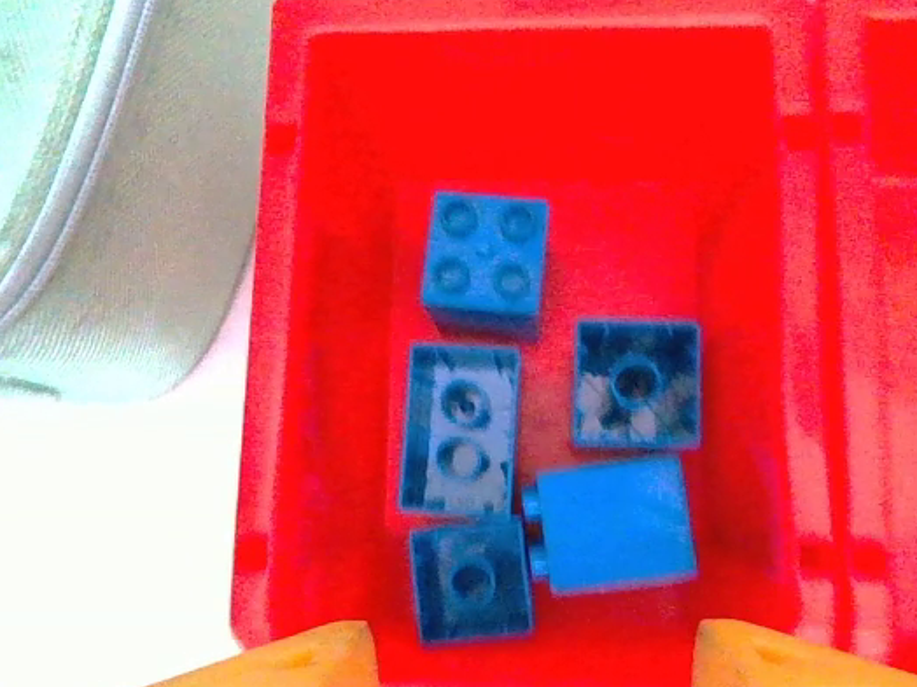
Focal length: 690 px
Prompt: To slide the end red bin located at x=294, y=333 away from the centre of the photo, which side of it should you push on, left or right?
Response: right

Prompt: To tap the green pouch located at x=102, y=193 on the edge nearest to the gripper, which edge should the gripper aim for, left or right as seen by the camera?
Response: right

